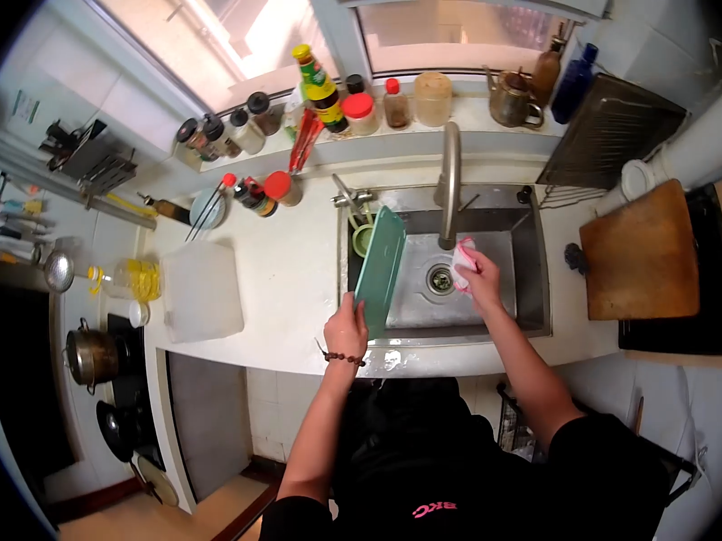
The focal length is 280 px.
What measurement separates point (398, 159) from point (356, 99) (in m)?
0.23

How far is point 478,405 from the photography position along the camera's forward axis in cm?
127.5

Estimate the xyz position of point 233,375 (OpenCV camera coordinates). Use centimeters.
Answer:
(-80.6, 66.0, 152.8)

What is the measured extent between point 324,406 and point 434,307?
0.60 meters

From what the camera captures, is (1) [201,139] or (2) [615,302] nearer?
(2) [615,302]

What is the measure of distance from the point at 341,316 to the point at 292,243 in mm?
389

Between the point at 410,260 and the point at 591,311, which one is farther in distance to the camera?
the point at 410,260

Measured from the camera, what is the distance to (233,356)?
0.76 meters

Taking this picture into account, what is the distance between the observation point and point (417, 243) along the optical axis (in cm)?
92.1

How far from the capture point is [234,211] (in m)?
0.88

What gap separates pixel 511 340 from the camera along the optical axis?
1.446 feet

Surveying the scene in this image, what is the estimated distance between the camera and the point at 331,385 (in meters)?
0.44

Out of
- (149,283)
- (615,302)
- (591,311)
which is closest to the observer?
(615,302)

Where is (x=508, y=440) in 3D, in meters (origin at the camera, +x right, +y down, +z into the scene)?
(0.783, 0.935, 1.145)

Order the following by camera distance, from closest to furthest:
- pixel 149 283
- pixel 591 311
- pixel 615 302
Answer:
1. pixel 615 302
2. pixel 591 311
3. pixel 149 283

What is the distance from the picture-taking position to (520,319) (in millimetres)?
819

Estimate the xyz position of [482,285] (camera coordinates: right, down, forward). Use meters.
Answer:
(0.232, 0.029, 0.495)

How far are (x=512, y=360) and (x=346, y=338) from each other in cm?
30.4

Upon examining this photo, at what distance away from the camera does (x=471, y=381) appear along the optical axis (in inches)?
52.53

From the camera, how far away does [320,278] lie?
2.518 feet

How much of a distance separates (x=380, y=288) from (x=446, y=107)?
18.03 inches

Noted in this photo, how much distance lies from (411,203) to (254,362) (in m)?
0.66

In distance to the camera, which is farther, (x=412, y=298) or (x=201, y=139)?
(x=412, y=298)
